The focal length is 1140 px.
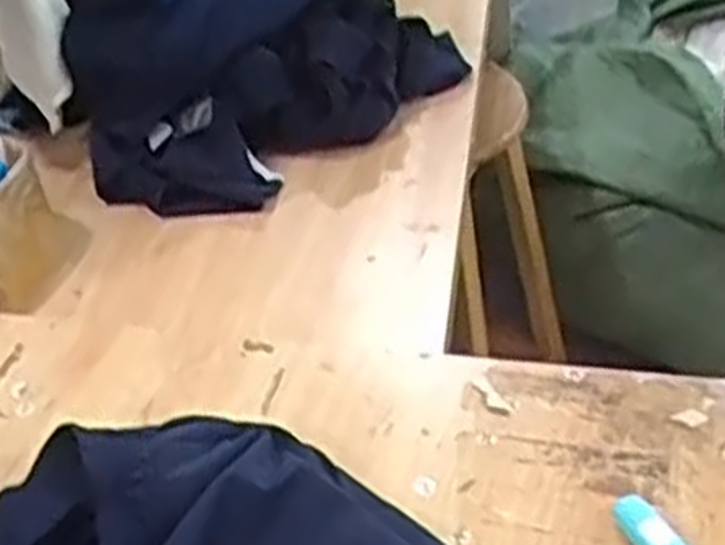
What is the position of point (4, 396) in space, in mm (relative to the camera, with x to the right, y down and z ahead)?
(-230, 80, 730)

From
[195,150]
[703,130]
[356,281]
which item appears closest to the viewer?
[356,281]

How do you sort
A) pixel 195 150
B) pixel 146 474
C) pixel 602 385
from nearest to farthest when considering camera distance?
pixel 146 474
pixel 602 385
pixel 195 150

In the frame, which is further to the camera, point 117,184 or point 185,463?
point 117,184

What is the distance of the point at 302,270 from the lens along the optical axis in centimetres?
89.0

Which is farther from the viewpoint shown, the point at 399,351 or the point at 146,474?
the point at 399,351

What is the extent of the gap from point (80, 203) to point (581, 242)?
2.434 ft

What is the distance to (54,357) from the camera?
29.74 inches

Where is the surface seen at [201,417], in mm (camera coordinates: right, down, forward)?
(-94, 85, 665)

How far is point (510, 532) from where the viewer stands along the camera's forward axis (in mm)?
608

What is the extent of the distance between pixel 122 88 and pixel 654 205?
2.566ft

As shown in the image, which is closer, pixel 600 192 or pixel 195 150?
pixel 195 150

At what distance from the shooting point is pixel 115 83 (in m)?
0.965

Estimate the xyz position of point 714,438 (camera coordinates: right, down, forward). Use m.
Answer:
(0.195, 0.092, 0.640)

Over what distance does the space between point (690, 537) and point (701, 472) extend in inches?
1.73

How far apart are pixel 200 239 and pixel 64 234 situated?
0.111 meters

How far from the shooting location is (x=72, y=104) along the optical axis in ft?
3.299

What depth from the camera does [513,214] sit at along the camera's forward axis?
1410 mm

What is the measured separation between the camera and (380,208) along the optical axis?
36.72 inches

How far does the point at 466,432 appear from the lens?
0.667 m

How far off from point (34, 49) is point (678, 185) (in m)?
0.836

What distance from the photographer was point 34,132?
1051mm

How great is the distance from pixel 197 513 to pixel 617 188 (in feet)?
3.322
